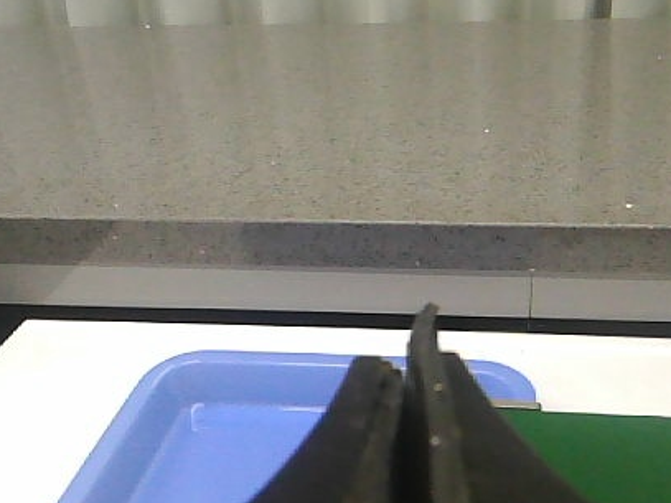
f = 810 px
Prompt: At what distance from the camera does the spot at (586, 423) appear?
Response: 42.3 centimetres

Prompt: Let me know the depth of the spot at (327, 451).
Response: 8.9 centimetres

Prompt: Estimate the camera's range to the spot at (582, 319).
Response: 61.1 centimetres

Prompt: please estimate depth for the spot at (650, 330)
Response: 60.4 centimetres

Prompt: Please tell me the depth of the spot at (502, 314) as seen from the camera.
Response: 62.3 centimetres

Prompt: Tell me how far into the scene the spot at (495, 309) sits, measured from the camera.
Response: 62.0 centimetres

